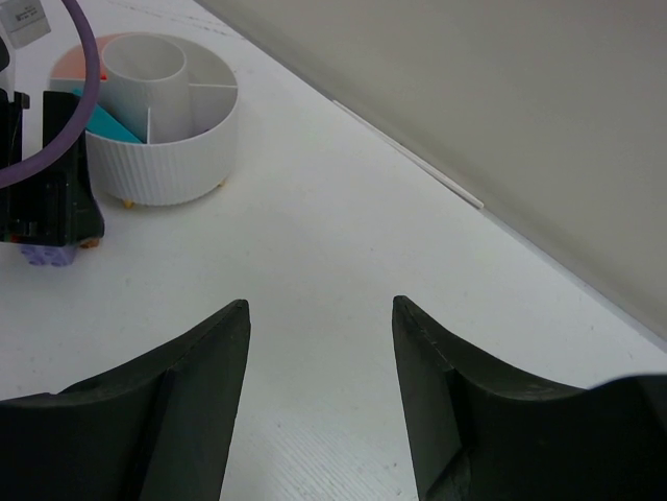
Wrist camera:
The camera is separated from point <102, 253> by 354mm.
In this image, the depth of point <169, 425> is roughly 78mm.
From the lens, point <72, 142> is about 244mm away.
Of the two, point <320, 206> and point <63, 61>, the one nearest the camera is point <63, 61>.
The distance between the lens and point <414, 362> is 109mm.
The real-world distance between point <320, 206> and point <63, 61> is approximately 255mm.
